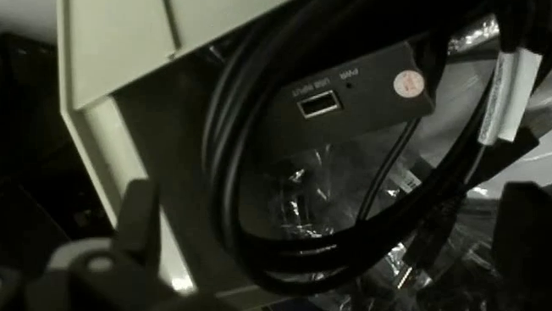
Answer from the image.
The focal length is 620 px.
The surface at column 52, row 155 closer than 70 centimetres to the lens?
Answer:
yes
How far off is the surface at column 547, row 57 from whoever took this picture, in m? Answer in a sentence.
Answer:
The depth of the surface at column 547, row 57 is 0.263 metres.
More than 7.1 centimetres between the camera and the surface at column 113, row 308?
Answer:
yes
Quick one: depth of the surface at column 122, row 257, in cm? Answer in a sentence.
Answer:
From where the picture was taken, the surface at column 122, row 257 is about 11.5 centimetres away.
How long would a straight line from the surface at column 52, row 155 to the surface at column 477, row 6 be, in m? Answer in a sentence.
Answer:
A straight line from the surface at column 52, row 155 to the surface at column 477, row 6 would be 0.241 metres long.
